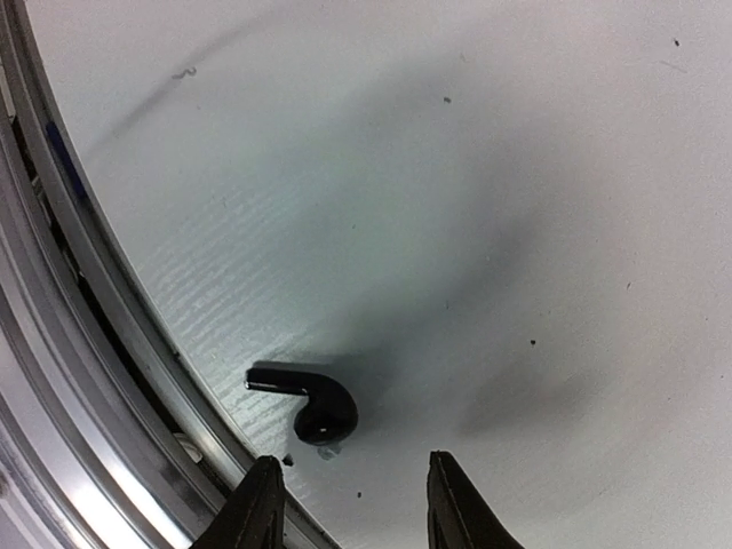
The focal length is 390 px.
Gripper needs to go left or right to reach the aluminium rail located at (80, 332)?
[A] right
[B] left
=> B
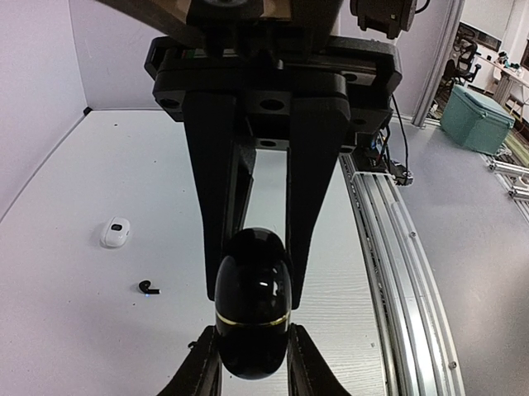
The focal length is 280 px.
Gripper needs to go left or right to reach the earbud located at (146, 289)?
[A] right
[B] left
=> B
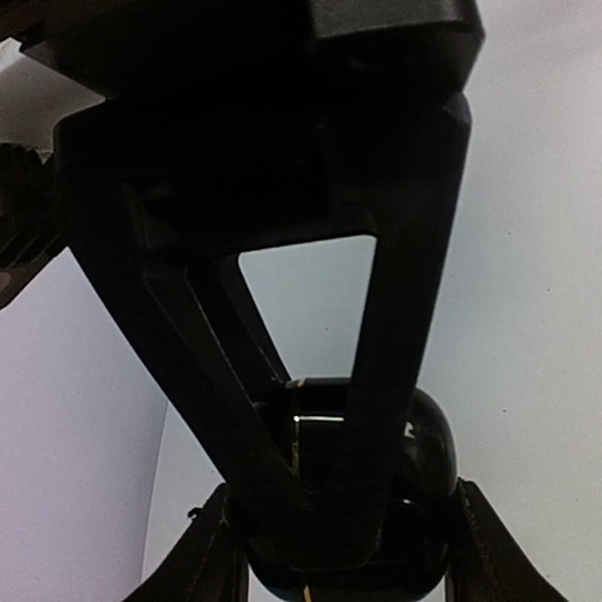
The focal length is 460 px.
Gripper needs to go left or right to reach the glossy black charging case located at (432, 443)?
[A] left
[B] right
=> B
